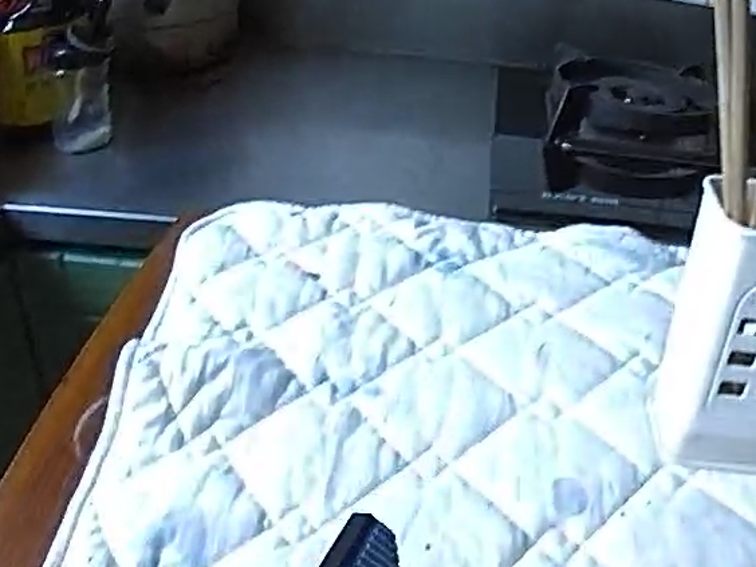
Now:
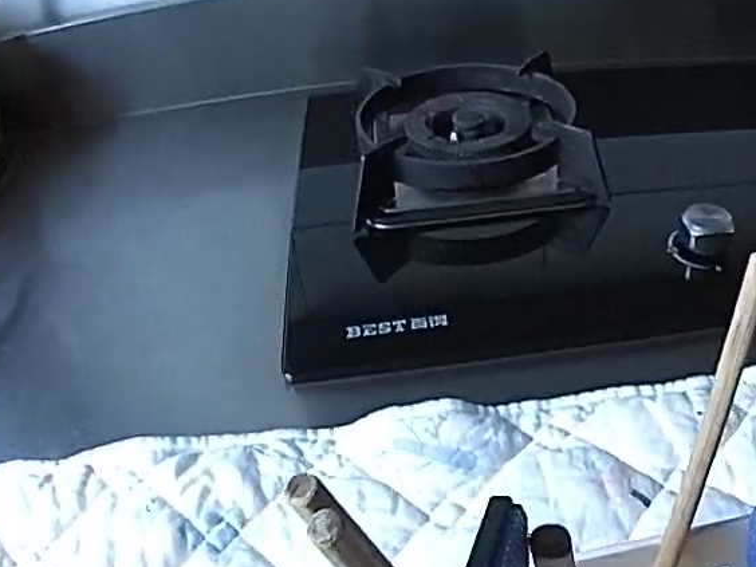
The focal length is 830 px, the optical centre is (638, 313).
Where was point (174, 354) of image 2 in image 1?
[397, 182]
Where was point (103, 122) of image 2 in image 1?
[318, 47]
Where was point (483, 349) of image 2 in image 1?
[644, 224]
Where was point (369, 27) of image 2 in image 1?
[553, 27]
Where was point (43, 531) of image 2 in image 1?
[291, 240]
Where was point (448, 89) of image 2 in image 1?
[621, 73]
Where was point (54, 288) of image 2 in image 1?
[285, 130]
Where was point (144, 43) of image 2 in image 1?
out of view
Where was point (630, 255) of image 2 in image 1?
hidden
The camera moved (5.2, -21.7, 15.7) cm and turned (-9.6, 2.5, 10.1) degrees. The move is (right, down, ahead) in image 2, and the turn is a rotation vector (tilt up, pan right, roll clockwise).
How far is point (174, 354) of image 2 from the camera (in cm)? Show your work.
In image 1: (397, 182)
Lens distortion: too large to triangulate
Depth by eye: about 51.3 cm
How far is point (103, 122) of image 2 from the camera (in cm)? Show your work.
In image 1: (318, 47)
Lens distortion: too large to triangulate
Depth by eye: about 75.6 cm
